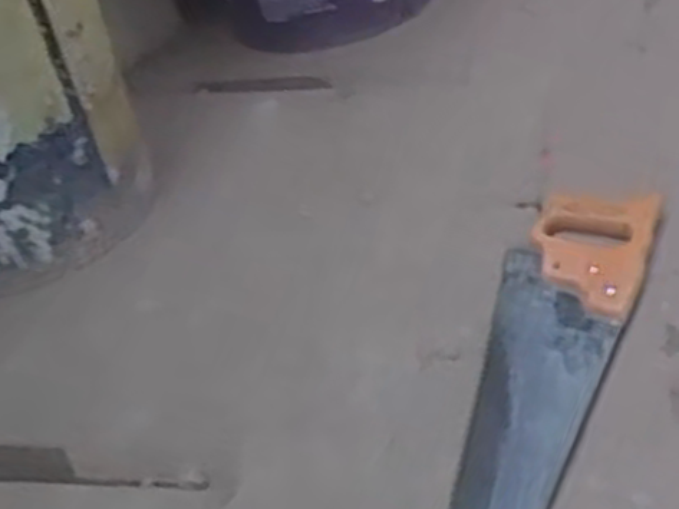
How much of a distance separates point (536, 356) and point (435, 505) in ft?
0.487

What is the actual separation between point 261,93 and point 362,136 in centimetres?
17.2

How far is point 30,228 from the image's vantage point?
107.7 centimetres

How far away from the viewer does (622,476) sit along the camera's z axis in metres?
0.751

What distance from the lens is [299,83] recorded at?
1.334 meters

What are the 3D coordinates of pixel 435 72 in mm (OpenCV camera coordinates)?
(110, -208, 1292)

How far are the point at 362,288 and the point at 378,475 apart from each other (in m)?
0.222

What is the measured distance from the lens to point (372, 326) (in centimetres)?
93.6

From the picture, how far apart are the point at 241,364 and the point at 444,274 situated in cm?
18.2

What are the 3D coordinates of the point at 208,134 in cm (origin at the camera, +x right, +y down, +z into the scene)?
(-13.7, -13.3, 128.7)

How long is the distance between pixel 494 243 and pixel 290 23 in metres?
0.506

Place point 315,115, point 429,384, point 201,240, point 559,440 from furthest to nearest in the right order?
point 315,115
point 201,240
point 429,384
point 559,440

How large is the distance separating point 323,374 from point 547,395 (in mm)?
182

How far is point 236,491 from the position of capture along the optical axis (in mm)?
822

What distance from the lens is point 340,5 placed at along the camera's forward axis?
53.57 inches

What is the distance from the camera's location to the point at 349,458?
0.818 m

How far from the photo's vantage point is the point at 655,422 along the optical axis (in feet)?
2.585

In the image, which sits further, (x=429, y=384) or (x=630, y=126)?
(x=630, y=126)

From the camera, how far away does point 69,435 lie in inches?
35.68

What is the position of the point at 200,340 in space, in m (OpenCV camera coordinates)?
(-0.110, 0.070, 0.984)

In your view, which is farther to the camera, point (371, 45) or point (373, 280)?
point (371, 45)

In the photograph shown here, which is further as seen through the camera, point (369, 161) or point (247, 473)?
point (369, 161)

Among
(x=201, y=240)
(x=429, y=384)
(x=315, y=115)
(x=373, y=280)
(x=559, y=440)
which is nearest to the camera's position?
(x=559, y=440)
